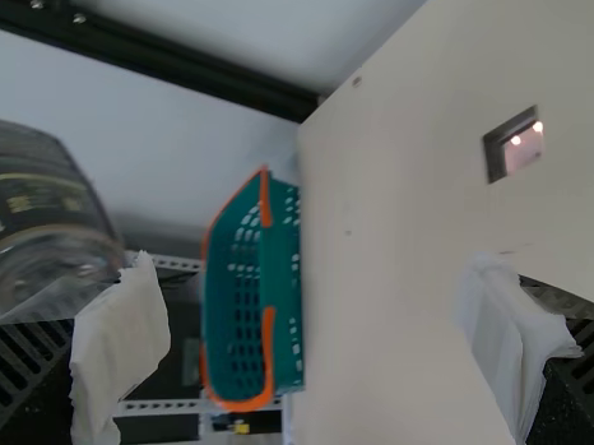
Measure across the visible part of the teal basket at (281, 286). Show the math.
Real size ≈ 38.7 cm
Edges: (248, 180), (254, 407)
Apparent size = √((254 - 248)² + (407 - 180)²) = 227 px
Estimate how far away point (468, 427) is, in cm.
47.5
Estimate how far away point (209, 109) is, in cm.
83.4
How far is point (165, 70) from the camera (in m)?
0.678
